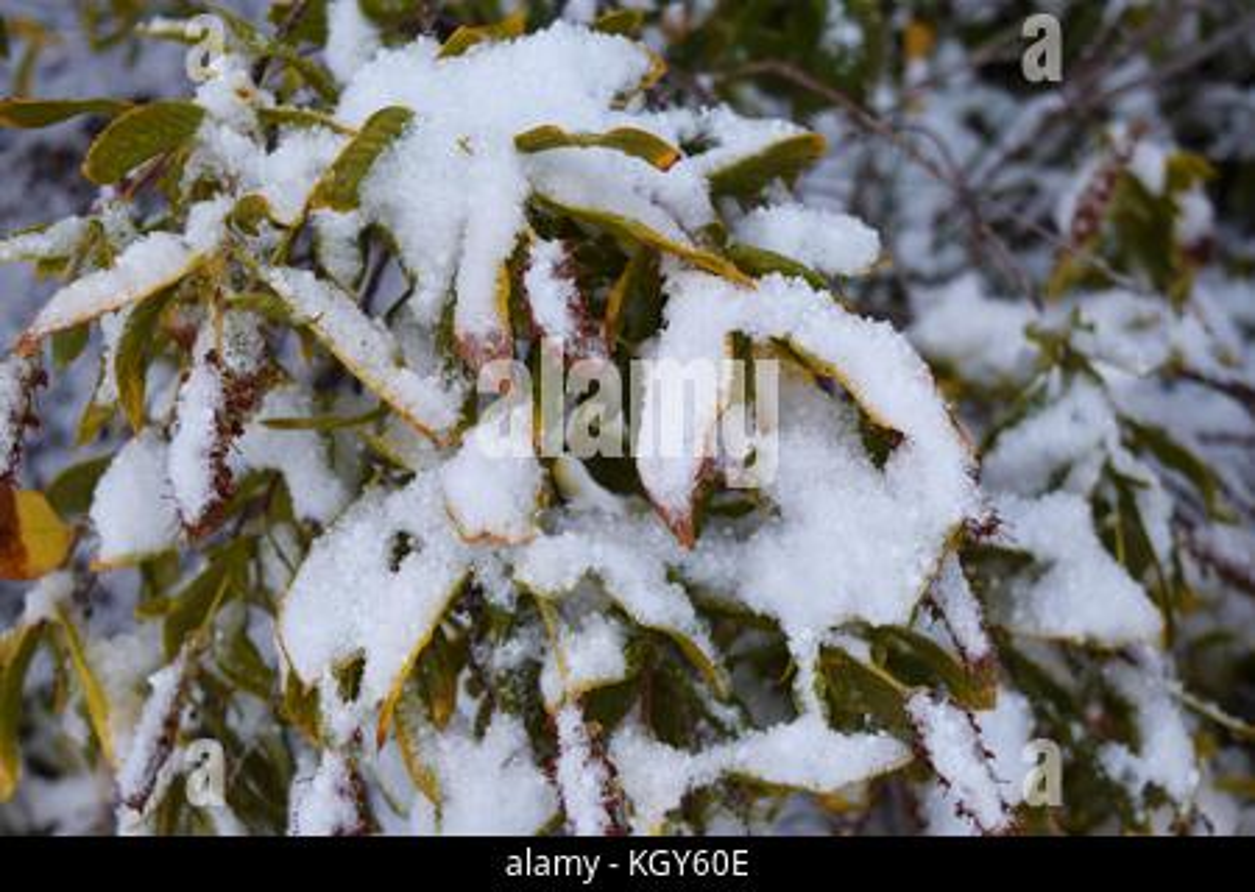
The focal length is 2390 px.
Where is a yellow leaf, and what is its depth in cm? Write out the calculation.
Location: (87, 684)
Edge pixels: (59, 609), (115, 765)
Size in pixels = sqrt((115 - 59)**2 + (765 - 609)**2) = 166 px
Real size ~ 4.9 cm
Distance = focal length * real size / size in pixels = 2390 * 4.9 / 166 = 70.5 cm
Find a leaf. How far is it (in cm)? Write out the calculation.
Location: (648, 238)
Edge pixels: (536, 196), (751, 280)
Size in pixels = sqrt((751 - 536)**2 + (280 - 196)**2) = 231 px
Real size ~ 5.8 cm
Distance = focal length * real size / size in pixels = 2390 * 5.8 / 231 = 60.0 cm
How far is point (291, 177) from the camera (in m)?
0.630
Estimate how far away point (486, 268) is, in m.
0.598
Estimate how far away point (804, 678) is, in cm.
64.1
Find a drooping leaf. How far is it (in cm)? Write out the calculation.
Location: (603, 140)
Edge pixels: (514, 137), (679, 151)
Size in pixels = sqrt((679 - 514)**2 + (151 - 137)**2) = 166 px
Real size ~ 4.2 cm
Distance = focal length * real size / size in pixels = 2390 * 4.2 / 166 = 60.5 cm
